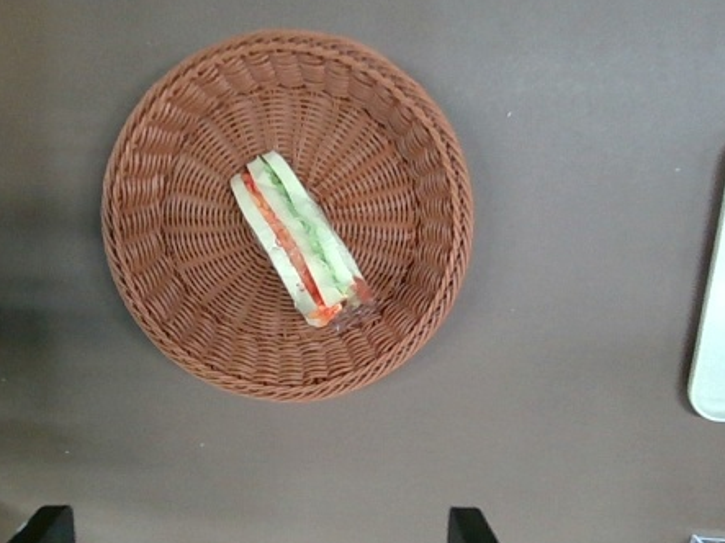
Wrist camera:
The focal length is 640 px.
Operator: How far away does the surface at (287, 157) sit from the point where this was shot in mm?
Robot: roughly 527 millimeters
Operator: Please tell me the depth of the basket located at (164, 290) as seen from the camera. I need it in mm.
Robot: roughly 535 millimeters
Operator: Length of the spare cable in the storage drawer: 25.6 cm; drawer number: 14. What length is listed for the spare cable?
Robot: 25.6 cm
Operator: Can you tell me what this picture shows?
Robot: A wrapped sandwich lies in a round reddish-brown wicker basket on a grey surface, with part of a white object at the right edge and dark gripper tips at the bottom.
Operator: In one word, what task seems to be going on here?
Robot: Picking
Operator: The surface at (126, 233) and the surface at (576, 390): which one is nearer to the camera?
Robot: the surface at (126, 233)
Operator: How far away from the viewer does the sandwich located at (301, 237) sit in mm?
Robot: roughly 466 millimeters
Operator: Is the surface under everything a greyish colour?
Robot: Yes, the surface is grey.
